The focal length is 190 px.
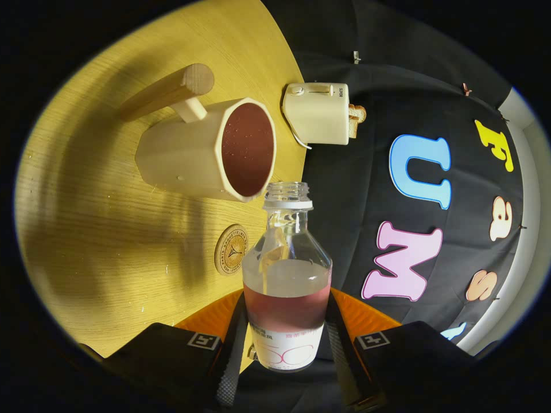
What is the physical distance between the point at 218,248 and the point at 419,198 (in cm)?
69.4

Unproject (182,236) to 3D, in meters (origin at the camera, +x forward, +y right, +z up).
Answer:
(0.184, -0.102, -0.036)

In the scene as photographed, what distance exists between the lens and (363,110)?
40.0 cm

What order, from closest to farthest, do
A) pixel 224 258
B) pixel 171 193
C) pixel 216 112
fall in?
pixel 216 112 → pixel 171 193 → pixel 224 258

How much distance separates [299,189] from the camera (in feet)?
0.350

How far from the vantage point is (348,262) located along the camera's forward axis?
2.053 feet

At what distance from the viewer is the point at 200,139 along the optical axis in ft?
0.281

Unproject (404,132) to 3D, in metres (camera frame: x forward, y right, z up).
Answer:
(0.578, 0.515, 0.359)

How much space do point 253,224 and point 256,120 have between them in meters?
0.233

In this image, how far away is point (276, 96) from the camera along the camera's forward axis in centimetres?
37.0

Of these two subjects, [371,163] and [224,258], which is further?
[371,163]

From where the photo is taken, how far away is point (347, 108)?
339mm

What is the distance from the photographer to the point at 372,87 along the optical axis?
63.2 centimetres

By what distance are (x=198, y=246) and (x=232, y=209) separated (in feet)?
0.283

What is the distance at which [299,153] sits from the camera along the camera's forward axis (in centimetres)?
58.9

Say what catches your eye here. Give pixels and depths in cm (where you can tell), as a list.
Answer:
- cream cup (208, 150): 8.4 cm
- round cork coaster (231, 250): 26.5 cm
- cream toaster (319, 113): 36.1 cm
- clear uncapped bottle (287, 275)
- wooden table (90, 229)

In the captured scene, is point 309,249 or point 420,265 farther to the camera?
point 420,265

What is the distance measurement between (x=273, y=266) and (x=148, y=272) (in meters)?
0.132
